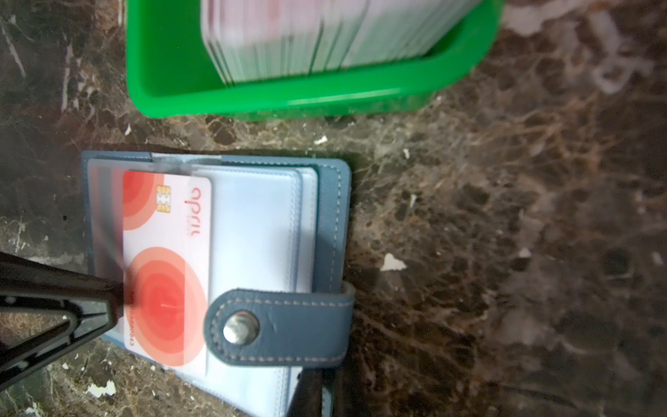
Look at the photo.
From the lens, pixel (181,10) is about 8.1 centimeters away.
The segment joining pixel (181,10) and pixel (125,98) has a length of 8.8 centimeters.
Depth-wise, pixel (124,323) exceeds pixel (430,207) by 3.6 centimeters.
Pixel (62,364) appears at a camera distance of 16.8 centimeters.
